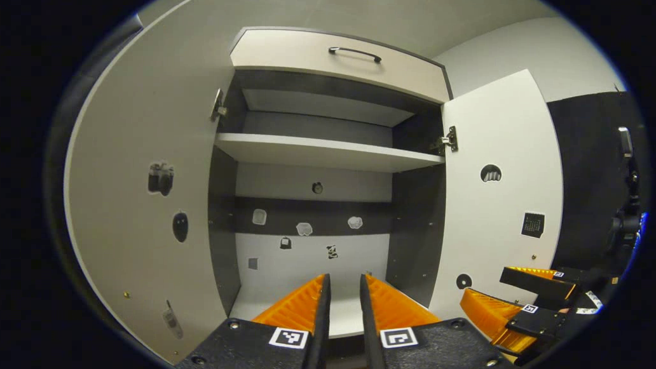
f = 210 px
Point (296, 82) has a depth from the camera of 35.0 centimeters.
Point (463, 178) has a depth from the camera of 31.4 centimeters.
Between point (268, 219) and point (475, 243), the one closer to the camera is point (475, 243).
